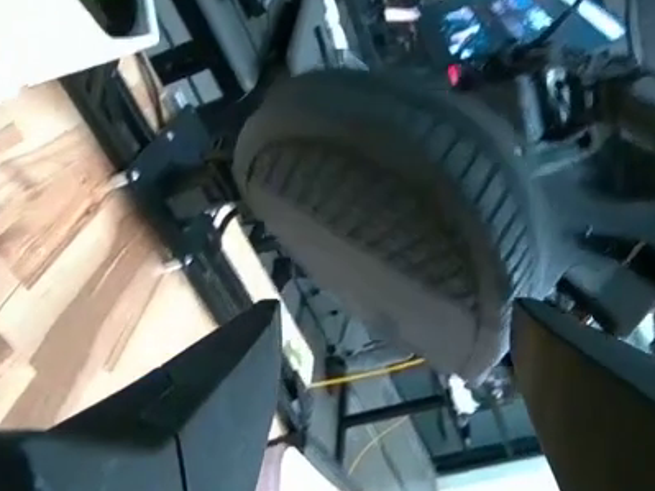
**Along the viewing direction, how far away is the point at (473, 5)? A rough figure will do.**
115 centimeters.

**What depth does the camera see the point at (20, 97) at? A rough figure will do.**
45 centimeters.

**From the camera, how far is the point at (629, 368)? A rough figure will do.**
7 centimeters.

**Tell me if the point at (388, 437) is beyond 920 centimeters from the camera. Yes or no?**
No.

